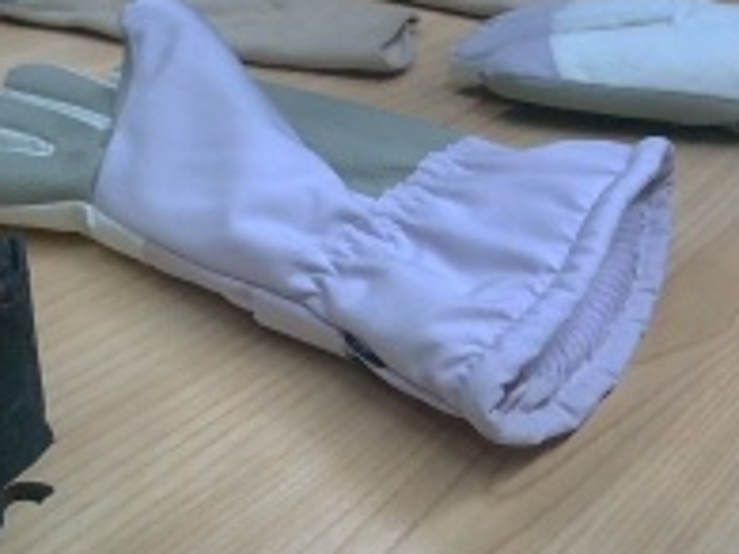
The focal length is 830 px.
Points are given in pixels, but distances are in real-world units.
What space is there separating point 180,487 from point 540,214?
10.1 centimetres

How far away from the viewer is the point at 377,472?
17.6 centimetres

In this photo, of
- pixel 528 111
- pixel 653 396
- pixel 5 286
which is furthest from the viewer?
pixel 528 111

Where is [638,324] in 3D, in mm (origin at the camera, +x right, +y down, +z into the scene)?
(64, 11, 198)

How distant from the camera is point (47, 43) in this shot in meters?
0.411

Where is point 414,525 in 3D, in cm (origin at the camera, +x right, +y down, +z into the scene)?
(0.9, 4.9, 16.5)

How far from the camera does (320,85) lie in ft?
1.183

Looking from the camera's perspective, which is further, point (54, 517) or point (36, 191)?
point (36, 191)

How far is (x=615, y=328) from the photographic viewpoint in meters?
0.193

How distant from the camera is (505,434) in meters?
0.167

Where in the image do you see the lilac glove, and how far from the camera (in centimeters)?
(346, 214), 20.2 centimeters

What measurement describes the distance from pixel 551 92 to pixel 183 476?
20.7cm

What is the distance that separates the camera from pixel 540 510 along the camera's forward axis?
0.168 m

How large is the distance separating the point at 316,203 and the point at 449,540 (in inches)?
3.41

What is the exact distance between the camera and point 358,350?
0.186 m

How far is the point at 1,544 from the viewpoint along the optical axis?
0.519ft

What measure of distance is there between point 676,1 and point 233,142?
206mm

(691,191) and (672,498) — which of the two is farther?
(691,191)
